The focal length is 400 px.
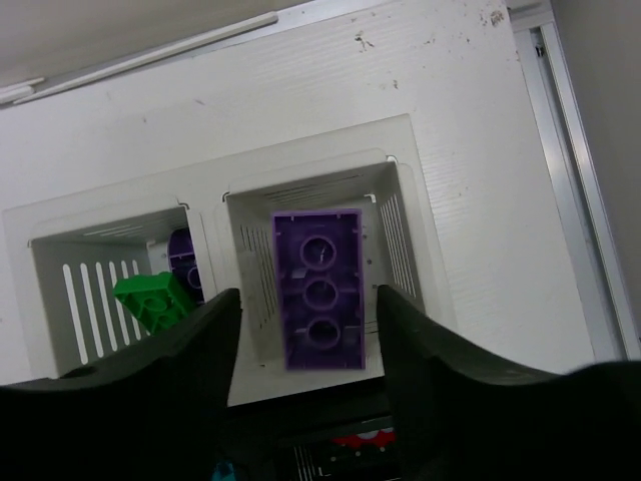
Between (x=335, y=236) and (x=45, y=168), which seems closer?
(x=335, y=236)

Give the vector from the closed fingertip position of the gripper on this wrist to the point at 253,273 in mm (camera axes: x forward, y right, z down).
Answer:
(35, -27, -5)

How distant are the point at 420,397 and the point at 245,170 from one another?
0.396 ft

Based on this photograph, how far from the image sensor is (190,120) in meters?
0.303

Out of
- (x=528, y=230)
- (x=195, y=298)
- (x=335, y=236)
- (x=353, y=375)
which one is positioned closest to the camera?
(x=335, y=236)

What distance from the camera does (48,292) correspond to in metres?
0.178

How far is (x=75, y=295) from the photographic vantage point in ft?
0.639

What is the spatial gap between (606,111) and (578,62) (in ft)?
0.158

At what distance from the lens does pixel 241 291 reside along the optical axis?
0.169m

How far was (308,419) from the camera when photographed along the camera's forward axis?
0.170m

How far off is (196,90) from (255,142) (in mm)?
62

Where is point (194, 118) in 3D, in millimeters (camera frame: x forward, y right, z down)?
(303, -98, -96)

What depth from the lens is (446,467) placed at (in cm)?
7.2

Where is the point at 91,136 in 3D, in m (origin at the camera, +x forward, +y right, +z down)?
(0.308, -0.181, -0.084)

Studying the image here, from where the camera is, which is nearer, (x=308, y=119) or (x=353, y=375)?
(x=353, y=375)

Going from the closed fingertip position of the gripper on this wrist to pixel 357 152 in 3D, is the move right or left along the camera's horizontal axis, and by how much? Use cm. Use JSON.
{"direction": "right", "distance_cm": 2.0}

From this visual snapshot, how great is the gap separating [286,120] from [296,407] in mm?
209

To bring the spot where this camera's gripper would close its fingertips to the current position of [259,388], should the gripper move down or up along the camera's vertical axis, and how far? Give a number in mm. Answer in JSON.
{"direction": "down", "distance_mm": 43}

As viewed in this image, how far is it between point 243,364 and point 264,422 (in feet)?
0.089

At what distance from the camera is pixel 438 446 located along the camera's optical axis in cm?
7.1

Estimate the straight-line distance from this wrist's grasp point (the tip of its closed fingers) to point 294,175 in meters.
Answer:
0.052

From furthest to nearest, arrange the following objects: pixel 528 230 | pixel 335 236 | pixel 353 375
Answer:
pixel 528 230 → pixel 353 375 → pixel 335 236

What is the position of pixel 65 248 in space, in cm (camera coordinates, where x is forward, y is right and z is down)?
(19.5, -12.8, 0.2)

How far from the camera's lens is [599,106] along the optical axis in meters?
0.313

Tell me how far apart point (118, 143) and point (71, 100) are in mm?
52

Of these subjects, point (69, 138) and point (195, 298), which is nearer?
point (195, 298)

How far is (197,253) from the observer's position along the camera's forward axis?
0.170 m
